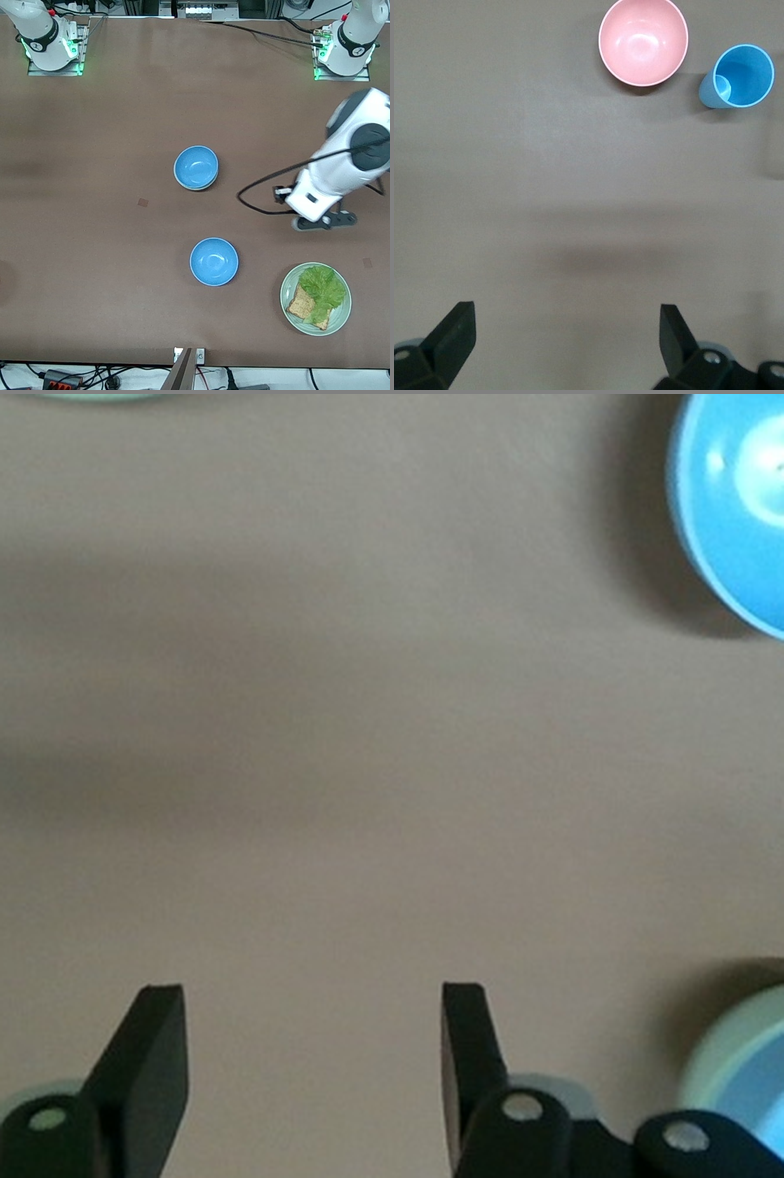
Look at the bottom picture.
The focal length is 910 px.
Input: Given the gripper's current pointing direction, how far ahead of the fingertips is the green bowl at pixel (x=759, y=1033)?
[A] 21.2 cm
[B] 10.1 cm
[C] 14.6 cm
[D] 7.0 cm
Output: [A] 21.2 cm
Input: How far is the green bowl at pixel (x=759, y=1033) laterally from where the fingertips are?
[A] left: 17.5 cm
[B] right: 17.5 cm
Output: [B] right: 17.5 cm
